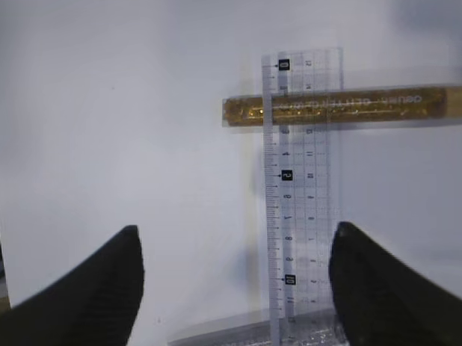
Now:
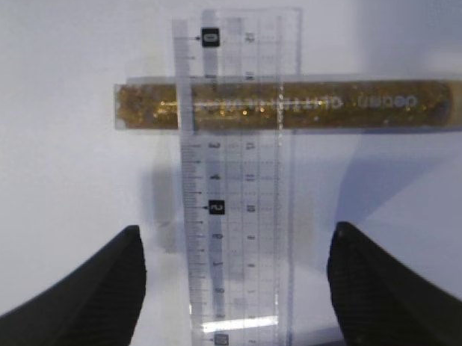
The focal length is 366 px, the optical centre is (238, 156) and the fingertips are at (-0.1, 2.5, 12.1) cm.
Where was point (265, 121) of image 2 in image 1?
[319, 116]
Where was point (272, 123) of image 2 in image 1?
[323, 117]
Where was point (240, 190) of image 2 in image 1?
[303, 163]
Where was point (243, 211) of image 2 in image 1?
[304, 177]
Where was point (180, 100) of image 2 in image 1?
[264, 104]
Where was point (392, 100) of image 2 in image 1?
[405, 98]
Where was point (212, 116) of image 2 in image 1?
[284, 114]
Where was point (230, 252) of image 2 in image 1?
[296, 208]
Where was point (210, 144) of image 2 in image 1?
[283, 131]
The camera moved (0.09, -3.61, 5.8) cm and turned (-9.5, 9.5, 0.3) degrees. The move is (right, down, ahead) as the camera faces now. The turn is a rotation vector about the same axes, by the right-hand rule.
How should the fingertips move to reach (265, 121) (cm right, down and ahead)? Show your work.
Match in image 1: (319, 116)
Lens distortion: small
With the camera's turn undone = (319, 116) rotated by (9.5, -9.5, -0.3) degrees = (258, 54)
Shift in y = 54 - 121 = -67 px
Pixels from centre = 54 - 156 = -102 px
Depth = (focal length · move down - pixels from centre · move ahead) / shift = (366 · (-3.61) - (-102) · 5.8) / (-67) = (-1321.26 - (-591.6)) / (-67) = -729.66 / (-67) = 10.9 cm
Right of the camera = (x - centre x) · depth / focal length = (265 - 238) · 10.9 / 366 = 0.8 cm
Down from the camera = (y - centre y) · depth / focal length = (121 - 156) · 10.9 / 366 = -1.0 cm
Offset = (right, down, depth) - fingertips = (0.8, -1.0, 10.9) - (-0.1, 2.5, 12.1) = (0.9, -3.5, -1.2) cm
Would closing now pinch that exact spot? no
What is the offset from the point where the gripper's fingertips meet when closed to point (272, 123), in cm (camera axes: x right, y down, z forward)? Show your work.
Match in image 1: (323, 117)
Lens distortion: small
With the camera's turn undone = (323, 117) rotated by (9.5, -9.5, -0.3) degrees = (262, 55)
Shift in y = 55 - 123 = -68 px
Pixels from centre = 55 - 156 = -101 px
Depth = (focal length · move down - pixels from centre · move ahead) / shift = (366 · (-3.61) - (-101) · 5.8) / (-68) = (-1321.26 - (-585.8)) / (-68) = -735.46 / (-68) = 10.8 cm
Right of the camera = (x - centre x) · depth / focal length = (272 - 238) · 10.8 / 366 = 1.0 cm
Down from the camera = (y - centre y) · depth / focal length = (123 - 156) · 10.8 / 366 = -1.0 cm
Offset = (right, down, depth) - fingertips = (1.0, -1.0, 10.8) - (-0.1, 2.5, 12.1) = (1.1, -3.5, -1.3) cm
Would closing now pinch that exact spot? no
